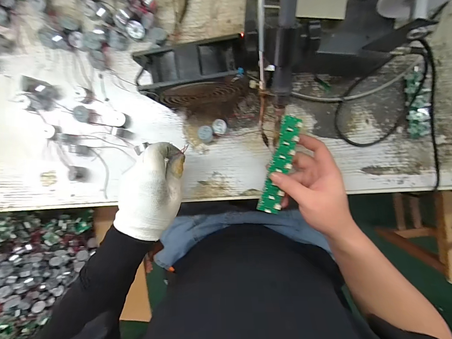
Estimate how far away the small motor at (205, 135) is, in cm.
34.4
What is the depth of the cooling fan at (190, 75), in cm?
28.8
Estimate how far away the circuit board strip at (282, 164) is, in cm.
31.0
